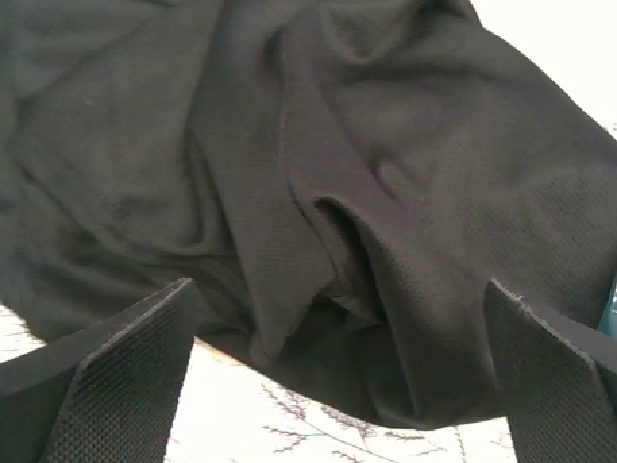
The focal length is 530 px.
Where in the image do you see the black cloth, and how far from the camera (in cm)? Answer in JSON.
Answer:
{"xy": [317, 165], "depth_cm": 19.7}

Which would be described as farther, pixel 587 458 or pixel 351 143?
pixel 351 143

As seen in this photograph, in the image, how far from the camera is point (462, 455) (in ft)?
0.78

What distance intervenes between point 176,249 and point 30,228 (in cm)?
6.4

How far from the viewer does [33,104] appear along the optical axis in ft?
0.76

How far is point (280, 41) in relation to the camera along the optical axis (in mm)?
215

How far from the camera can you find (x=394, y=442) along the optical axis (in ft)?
0.77

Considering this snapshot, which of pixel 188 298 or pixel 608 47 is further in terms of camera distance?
pixel 608 47

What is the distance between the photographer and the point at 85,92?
232 millimetres

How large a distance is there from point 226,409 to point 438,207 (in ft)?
0.41

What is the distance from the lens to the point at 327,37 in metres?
0.21

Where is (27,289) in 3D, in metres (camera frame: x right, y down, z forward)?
(-0.119, 0.025, 0.233)

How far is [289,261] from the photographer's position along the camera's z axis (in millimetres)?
199

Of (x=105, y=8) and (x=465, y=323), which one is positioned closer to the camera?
(x=465, y=323)

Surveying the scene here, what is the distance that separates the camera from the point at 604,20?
239 millimetres

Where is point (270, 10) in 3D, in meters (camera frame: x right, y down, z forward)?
(-0.015, -0.092, 0.219)

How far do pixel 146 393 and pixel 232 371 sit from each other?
121 mm
